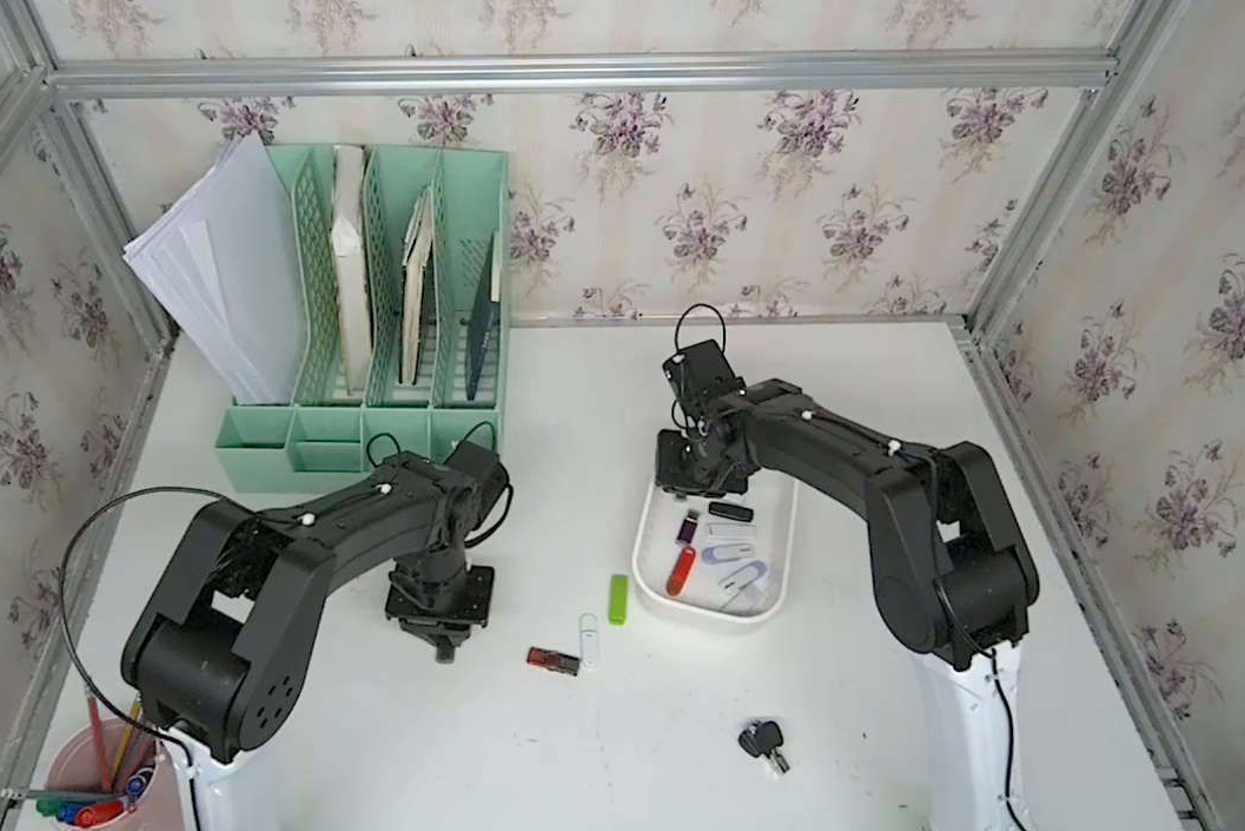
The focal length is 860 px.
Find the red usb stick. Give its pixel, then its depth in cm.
(676, 581), 96.0 cm
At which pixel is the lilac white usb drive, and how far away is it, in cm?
(755, 573), 97.1 cm
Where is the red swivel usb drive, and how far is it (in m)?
(562, 663), 0.905 m
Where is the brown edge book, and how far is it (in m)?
(416, 270), 0.999 m
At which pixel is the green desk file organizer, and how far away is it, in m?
(399, 282), 1.016 m
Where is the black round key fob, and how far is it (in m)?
(762, 739), 0.830 m
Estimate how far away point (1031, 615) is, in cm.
59.7
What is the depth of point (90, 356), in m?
1.102
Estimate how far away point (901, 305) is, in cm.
127.1
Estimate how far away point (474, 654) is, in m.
0.918
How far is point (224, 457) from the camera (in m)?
1.002
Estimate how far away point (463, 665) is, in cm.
91.2
